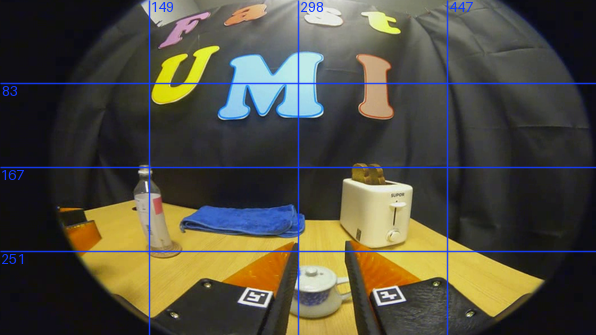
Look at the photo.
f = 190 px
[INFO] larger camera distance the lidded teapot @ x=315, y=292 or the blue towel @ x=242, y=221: The blue towel.
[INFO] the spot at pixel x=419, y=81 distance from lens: 564 mm.
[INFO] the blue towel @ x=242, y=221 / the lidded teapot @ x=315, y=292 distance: 370 mm.
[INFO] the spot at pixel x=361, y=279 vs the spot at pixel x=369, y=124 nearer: The spot at pixel x=361, y=279.
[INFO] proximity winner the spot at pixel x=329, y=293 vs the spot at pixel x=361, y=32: The spot at pixel x=329, y=293.
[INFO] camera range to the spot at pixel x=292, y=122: 569 mm.
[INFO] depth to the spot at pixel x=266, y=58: 565 mm.
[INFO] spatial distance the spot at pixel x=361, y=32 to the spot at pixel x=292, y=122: 613 mm.
